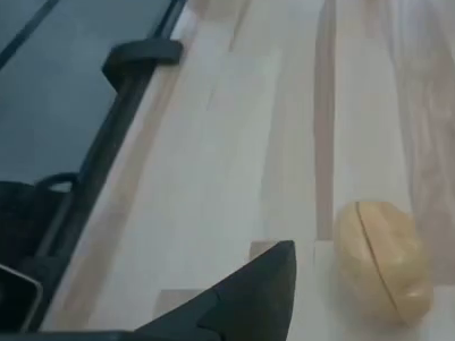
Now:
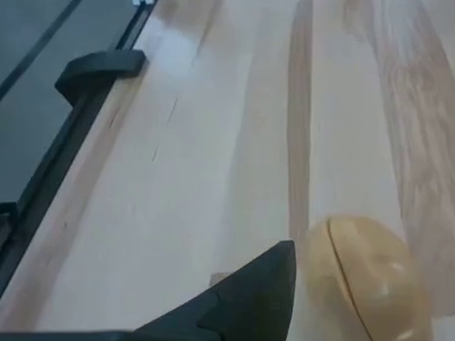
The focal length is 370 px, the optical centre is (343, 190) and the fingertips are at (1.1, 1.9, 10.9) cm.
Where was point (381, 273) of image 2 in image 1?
[398, 246]
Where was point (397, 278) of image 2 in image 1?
[410, 251]
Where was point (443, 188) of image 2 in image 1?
[446, 182]
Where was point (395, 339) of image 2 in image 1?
[407, 295]
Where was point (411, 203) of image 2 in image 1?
[419, 192]
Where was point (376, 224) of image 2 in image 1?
[395, 208]
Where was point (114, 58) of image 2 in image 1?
[154, 46]
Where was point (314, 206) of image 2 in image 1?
[338, 191]
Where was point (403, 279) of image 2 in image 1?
[413, 253]
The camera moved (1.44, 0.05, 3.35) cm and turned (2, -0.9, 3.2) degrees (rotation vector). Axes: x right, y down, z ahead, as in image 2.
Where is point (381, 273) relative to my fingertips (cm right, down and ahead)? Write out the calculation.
In image 1: (398, 246)
Lens distortion: small
Without the rotation = (398, 246) rotated by (-2, 0.9, -3.2) degrees = (408, 256)
Shift in x = 408 - 381 = 27 px
Pixels from centre = 408 - 343 = 65 px
Depth = (focal length · move right - pixels from centre · move ahead) / shift = (370 · 1.44 - 65 · 3.35) / 27 = (532.8 - 217.75) / 27 = 315.05 / 27 = 11.7 cm
Right of the camera = (x - centre x) · depth / focal length = (381 - 343) · 11.7 / 370 = 1.2 cm
Down from the camera = (y - centre y) · depth / focal length = (273 - 190) · 11.7 / 370 = 2.6 cm
Offset = (right, down, depth) - fingertips = (1.2, 2.6, 11.7) - (1.1, 1.9, 10.9) = (0.1, 0.7, 0.8) cm
Between the fingers? yes
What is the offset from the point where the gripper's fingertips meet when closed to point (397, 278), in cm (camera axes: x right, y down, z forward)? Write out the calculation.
In image 1: (410, 251)
Lens distortion: small
Without the rotation = (410, 251) rotated by (-2, 0.9, -3.2) degrees = (420, 261)
Shift in x = 420 - 397 = 23 px
Pixels from centre = 420 - 343 = 77 px
Depth = (focal length · move right - pixels from centre · move ahead) / shift = (370 · 1.44 - 77 · 3.35) / 23 = (532.8 - 257.95) / 23 = 274.85 / 23 = 12.0 cm
Right of the camera = (x - centre x) · depth / focal length = (397 - 343) · 12.0 / 370 = 1.8 cm
Down from the camera = (y - centre y) · depth / focal length = (278 - 190) · 12.0 / 370 = 2.9 cm
Offset = (right, down, depth) - fingertips = (1.8, 2.9, 12.0) - (1.1, 1.9, 10.9) = (0.7, 1.0, 1.1) cm
Between the fingers? maybe
